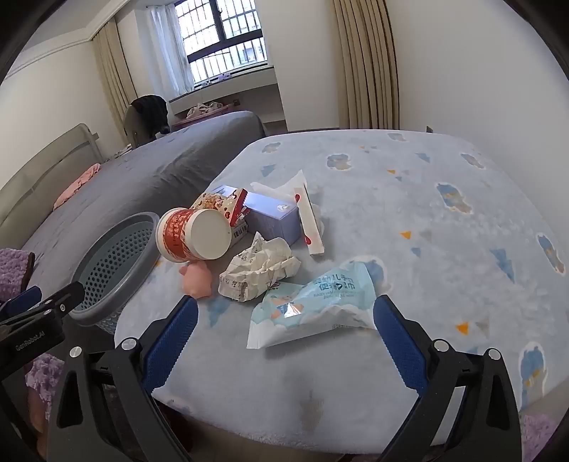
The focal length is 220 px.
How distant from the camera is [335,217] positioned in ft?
0.943

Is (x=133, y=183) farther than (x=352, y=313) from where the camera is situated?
Yes

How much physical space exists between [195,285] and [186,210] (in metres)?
0.086

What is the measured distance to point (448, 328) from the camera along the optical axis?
0.484 feet

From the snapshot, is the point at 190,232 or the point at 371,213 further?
the point at 371,213

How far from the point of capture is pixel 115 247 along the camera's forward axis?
40.3cm

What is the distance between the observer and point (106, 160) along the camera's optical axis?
5.926 feet

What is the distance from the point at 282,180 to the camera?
0.393 m

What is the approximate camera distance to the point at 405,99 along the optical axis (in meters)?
1.220

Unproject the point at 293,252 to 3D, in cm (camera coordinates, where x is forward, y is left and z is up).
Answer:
(25.5, -0.9, -1.1)

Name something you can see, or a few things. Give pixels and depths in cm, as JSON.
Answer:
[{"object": "pale blue fleece cover", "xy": [409, 220], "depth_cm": 25.7}]

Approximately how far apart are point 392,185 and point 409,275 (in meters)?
0.182

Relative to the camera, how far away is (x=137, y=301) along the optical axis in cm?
23.7

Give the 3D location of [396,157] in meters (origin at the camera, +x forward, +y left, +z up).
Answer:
(0.396, -0.233, 0.181)

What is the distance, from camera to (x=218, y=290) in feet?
0.738

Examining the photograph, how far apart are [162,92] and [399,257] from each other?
2.954 meters

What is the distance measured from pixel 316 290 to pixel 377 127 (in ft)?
6.239

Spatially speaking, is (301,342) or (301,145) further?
(301,145)
